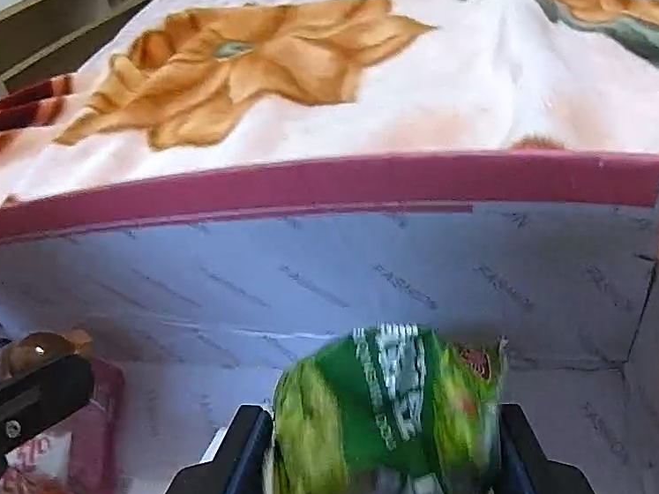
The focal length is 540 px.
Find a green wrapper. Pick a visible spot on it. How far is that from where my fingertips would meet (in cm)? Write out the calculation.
Where the fingertips would meet: pixel (387, 429), depth ~ 12.9 cm
Green wrapper: pixel (384, 424), depth ~ 9.9 cm
Ahead = object depth - fingertip depth = 9.9 - 12.9 = -3.0 cm
Right of the fingertips ~ -0.1 cm
Down from the fingertips ~ -0.9 cm
Straight-line distance = sqrt(ahead**2 + right**2 + down**2) = sqrt((-3.0)**2 + (-0.1)**2 + (-0.9)**2) = 3.1 cm
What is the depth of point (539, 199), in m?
0.112
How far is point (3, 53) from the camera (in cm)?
110.1
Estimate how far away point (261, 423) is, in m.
0.109
